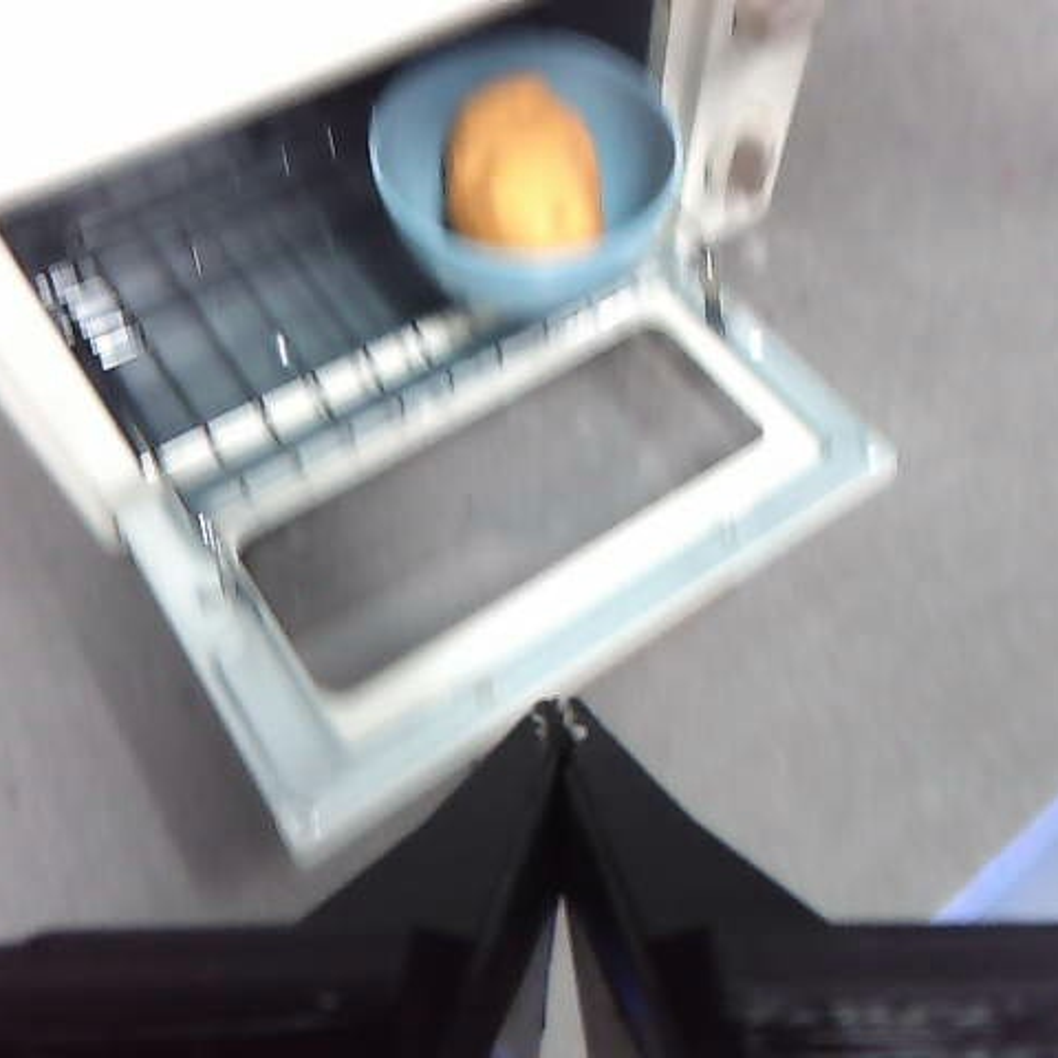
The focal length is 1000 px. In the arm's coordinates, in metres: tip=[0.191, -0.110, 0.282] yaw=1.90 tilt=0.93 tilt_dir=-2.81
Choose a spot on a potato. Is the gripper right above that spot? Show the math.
Potato: pixel (523, 162)
Where the gripper would land: (566, 1036)
Offset right in the image ≈ -0.015 m
Offset up in the image ≈ 0.298 m
Image right, in the arm's axes = (cos(yaw), sin(yaw)) = (cos(1.90), sin(1.90)) = (-0.323, 0.946)
Image up, in the arm's axes = (-sin(yaw), cos(yaw)) = (-0.946, -0.323)
Move = offset right · image right + offset up · image up = -0.015 · (-0.323, 0.946) + 0.298 · (-0.946, -0.323) = (-0.277, -0.110) m
New position = tip + move = (0.191, -0.110) + (-0.277, -0.110) = (-0.086, -0.220) m
Distance to move = √((-0.277)² + (-0.110)²) = 0.298 m
Lined up (within 0.02 m)? 0.298 ≥ 0.02, so no
